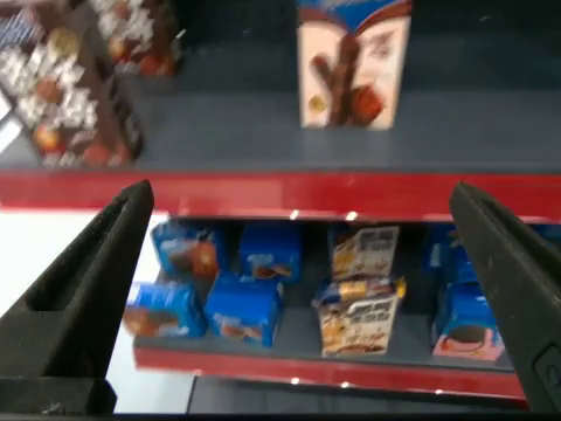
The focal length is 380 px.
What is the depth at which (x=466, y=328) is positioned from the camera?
54.7 centimetres

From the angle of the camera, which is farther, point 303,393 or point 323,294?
point 303,393

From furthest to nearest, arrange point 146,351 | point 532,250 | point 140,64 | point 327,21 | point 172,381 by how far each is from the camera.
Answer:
point 172,381, point 146,351, point 140,64, point 327,21, point 532,250

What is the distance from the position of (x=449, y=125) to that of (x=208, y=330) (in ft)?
1.668

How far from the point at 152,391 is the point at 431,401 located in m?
0.749

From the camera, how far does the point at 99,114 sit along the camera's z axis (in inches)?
12.48

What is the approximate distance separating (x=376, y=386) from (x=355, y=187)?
0.440 metres

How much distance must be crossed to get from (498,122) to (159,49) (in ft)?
1.265

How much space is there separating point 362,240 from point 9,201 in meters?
0.487

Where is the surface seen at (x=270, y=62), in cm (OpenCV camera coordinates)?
(-1.2, -19.0, 49.0)

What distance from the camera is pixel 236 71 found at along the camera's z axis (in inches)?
18.85

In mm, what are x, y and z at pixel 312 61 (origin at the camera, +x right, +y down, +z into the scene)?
(28, -130, 333)

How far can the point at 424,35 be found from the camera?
514mm

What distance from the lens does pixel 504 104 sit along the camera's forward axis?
384mm

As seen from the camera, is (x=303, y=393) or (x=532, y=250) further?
(x=303, y=393)

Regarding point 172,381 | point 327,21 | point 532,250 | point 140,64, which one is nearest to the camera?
point 532,250

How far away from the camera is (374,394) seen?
93.7 cm

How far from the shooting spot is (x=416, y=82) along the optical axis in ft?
1.397

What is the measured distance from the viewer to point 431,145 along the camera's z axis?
1.129ft

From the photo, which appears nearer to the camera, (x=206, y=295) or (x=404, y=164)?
(x=404, y=164)

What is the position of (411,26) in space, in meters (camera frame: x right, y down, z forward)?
(0.177, -0.247, 0.516)

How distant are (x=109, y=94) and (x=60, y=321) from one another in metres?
0.283

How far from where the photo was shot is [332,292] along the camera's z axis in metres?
0.536
